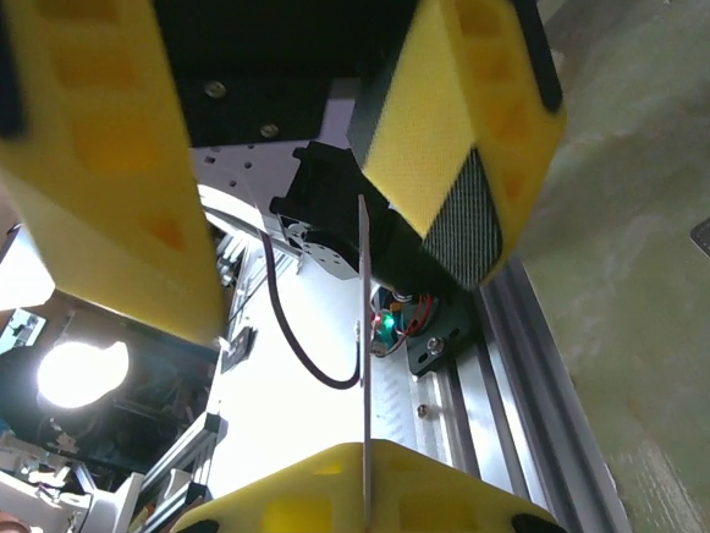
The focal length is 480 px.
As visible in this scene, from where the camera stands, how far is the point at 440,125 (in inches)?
3.89

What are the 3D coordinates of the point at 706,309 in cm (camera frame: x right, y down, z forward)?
(16.7, 2.1, 22.3)

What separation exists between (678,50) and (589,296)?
17.8 centimetres

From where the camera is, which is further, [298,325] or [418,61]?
[298,325]

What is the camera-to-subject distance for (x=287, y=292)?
0.775 metres

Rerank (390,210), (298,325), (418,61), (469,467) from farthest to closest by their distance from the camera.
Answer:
(298,325) → (390,210) → (469,467) → (418,61)

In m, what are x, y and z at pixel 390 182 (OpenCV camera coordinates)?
(0.009, -0.022, 0.124)

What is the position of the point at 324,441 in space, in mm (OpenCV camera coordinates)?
(-30, 175, 470)

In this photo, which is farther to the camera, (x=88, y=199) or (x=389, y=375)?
(x=389, y=375)

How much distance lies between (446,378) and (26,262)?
0.820 metres

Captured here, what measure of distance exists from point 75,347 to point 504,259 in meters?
1.110

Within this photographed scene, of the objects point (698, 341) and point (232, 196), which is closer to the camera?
point (698, 341)

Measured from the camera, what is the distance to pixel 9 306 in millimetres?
874

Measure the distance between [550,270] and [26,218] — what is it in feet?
1.008

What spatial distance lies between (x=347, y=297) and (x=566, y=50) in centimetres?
33.6

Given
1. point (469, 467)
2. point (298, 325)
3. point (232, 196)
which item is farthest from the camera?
point (298, 325)

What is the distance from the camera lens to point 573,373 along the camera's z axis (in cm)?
26.5

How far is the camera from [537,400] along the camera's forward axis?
28.2 cm

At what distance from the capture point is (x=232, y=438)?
690mm

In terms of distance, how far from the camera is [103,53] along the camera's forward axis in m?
0.068

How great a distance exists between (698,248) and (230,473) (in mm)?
601

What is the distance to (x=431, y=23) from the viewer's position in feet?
0.318

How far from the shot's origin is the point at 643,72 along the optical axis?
0.330 m
